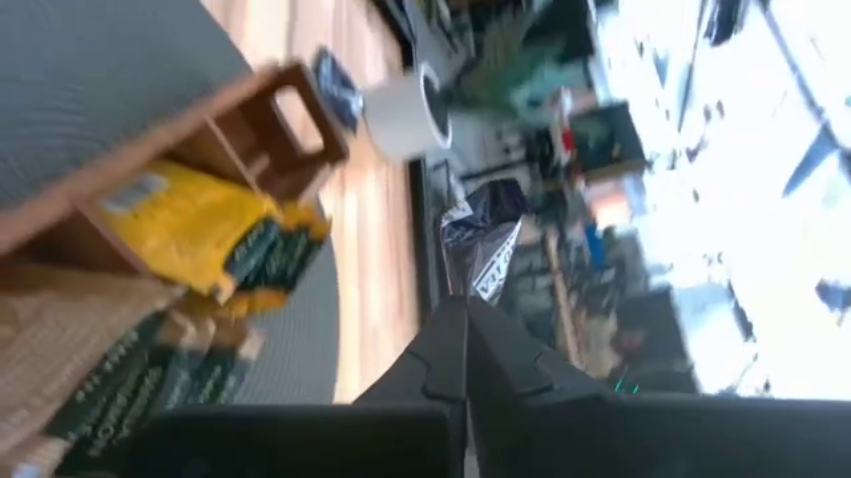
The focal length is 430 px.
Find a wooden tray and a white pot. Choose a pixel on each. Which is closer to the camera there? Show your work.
Wooden tray: pixel (217, 140), depth: about 20.5 cm
White pot: pixel (408, 133), depth: about 48.2 cm
Compare the depths: 20.5 < 48.2
Closer: wooden tray
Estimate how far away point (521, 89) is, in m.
0.46
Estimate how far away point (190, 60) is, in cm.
26.5
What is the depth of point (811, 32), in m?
2.90
